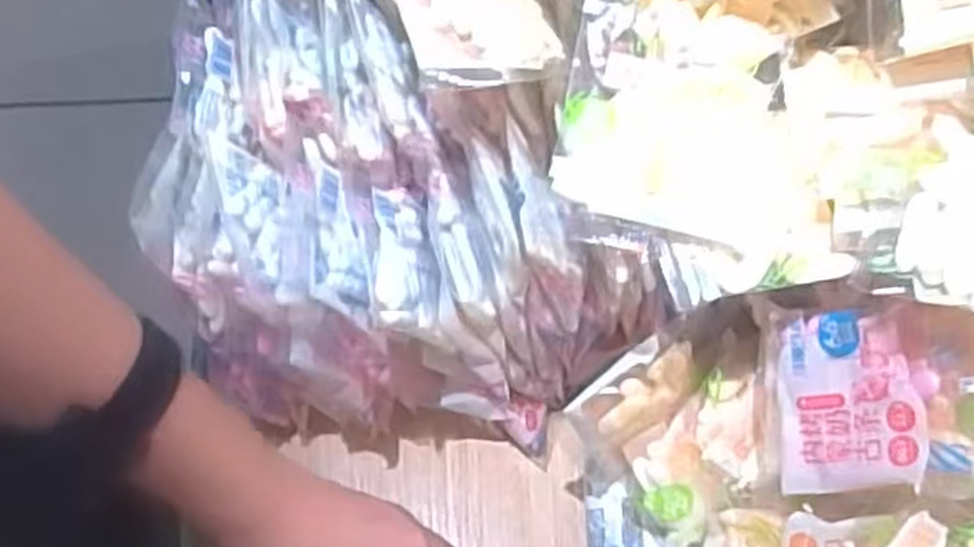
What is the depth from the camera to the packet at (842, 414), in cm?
43.5
